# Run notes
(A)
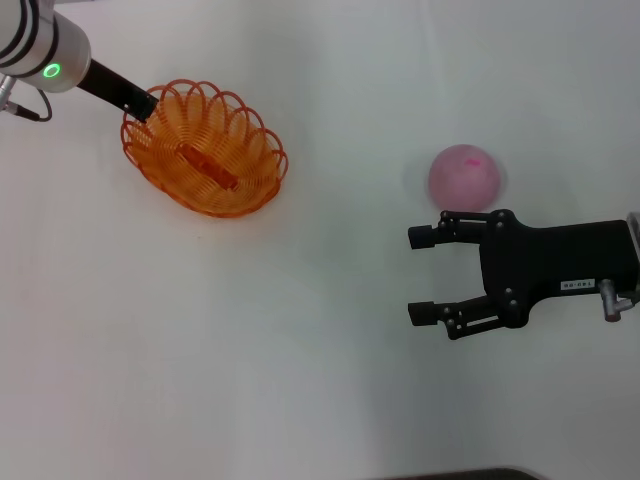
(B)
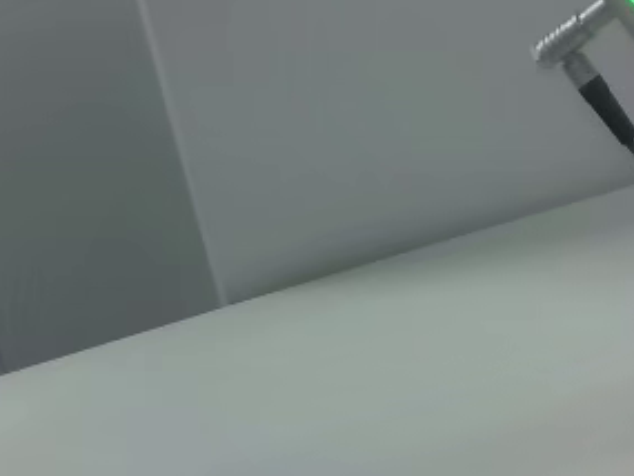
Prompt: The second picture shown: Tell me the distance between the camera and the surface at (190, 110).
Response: 846 millimetres

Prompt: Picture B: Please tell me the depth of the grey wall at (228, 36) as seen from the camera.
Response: 838 millimetres

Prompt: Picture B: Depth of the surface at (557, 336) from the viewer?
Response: 678 millimetres

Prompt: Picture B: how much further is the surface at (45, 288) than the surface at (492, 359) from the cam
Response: 525 millimetres

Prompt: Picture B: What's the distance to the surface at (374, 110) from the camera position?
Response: 869 millimetres

